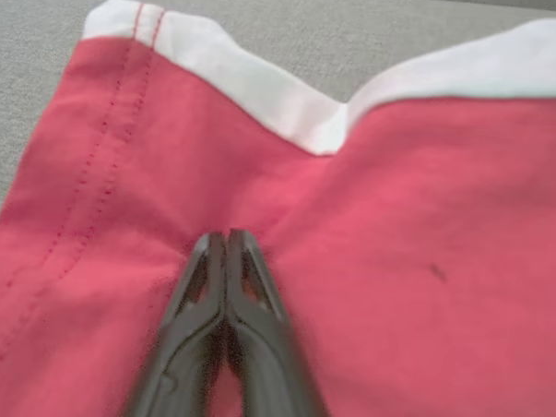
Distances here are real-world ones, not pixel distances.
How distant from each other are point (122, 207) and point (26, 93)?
4.28 inches

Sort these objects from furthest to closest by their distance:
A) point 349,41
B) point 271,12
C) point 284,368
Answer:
1. point 271,12
2. point 349,41
3. point 284,368

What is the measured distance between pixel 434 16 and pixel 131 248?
0.182 metres

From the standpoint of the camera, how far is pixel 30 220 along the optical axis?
92mm

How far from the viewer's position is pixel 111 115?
0.100 m

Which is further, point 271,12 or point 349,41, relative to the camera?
point 271,12

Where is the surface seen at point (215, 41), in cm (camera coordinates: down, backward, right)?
(-4.0, -10.9, -1.5)

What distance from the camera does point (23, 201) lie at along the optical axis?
93mm

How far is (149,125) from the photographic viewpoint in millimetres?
102

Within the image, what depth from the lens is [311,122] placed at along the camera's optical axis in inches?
4.52

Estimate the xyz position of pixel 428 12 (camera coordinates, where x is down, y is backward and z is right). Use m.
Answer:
(-0.089, -0.216, 0.068)

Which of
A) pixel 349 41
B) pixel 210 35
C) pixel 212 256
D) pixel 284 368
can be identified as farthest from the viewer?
pixel 349 41

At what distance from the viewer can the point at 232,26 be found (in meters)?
0.207

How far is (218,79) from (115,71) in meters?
0.024

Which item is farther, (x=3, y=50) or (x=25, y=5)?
(x=25, y=5)

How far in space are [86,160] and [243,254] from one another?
4.1cm

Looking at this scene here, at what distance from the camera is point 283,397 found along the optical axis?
0.063 metres

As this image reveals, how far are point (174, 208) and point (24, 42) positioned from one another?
16.2cm

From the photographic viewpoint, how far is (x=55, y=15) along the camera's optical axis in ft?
0.738

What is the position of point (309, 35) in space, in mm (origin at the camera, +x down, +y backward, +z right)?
(-74, -198, 13)

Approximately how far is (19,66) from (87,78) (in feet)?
0.370

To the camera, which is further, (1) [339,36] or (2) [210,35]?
(1) [339,36]

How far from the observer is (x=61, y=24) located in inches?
8.50
